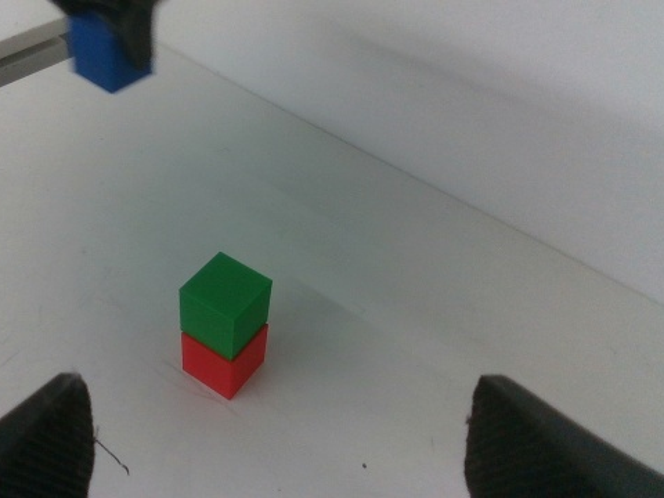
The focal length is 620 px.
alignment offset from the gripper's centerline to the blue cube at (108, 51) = left: 11.6 cm, up: 5.1 cm
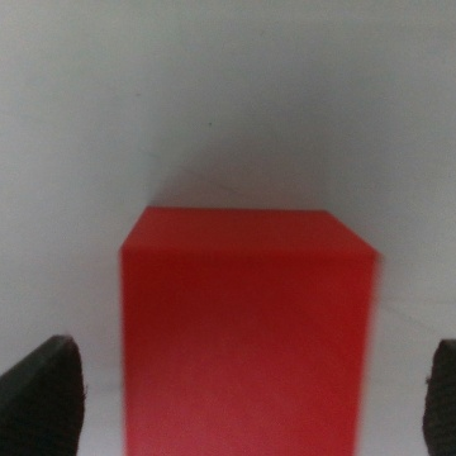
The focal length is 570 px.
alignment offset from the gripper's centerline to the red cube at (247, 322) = left: 0.1 cm, up: 1.7 cm
